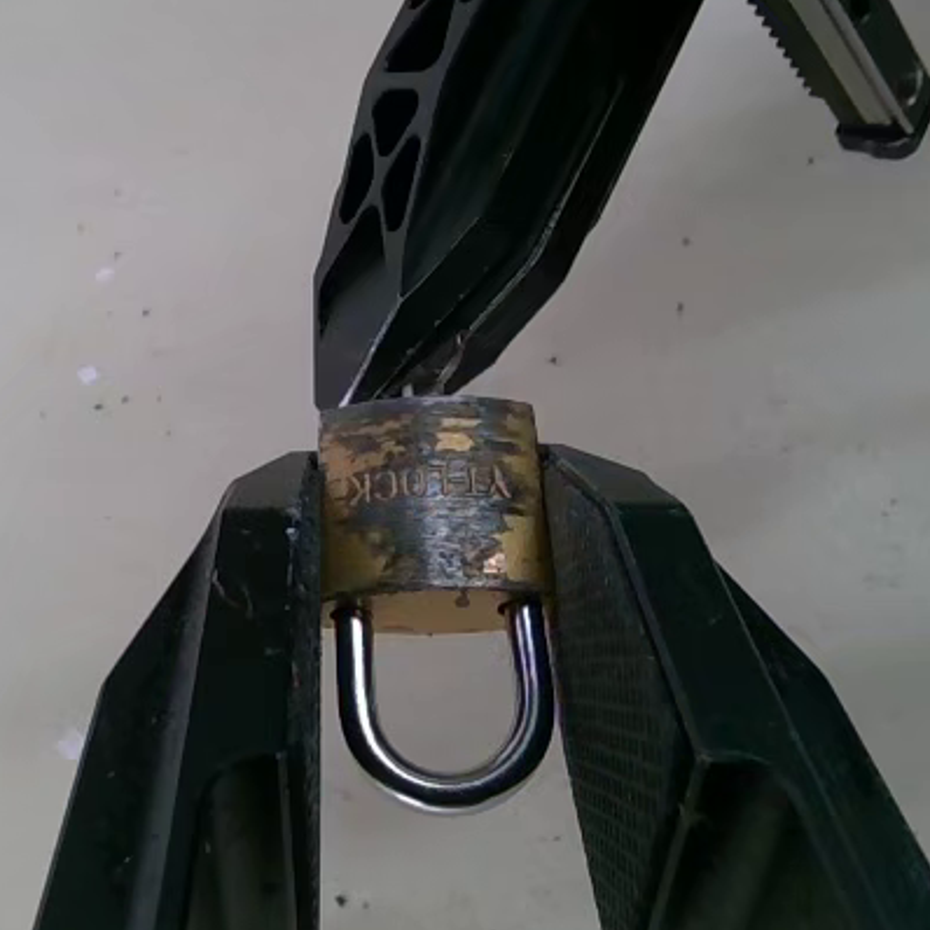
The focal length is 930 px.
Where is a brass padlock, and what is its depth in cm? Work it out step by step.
Pixel: (435, 519)
Opposite edges: (433, 397), (441, 811)
Size in the image = √((441 − 433)² + (811 − 397)²) = 414 px
Actual size ≈ 4.0 cm
Depth = focal length × actual size ÷ size in the image = 930 × 4.0 ÷ 414 = 9.0 cm
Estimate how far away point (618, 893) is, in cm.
7.0
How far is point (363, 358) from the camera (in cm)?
11.0
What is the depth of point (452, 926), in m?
0.140
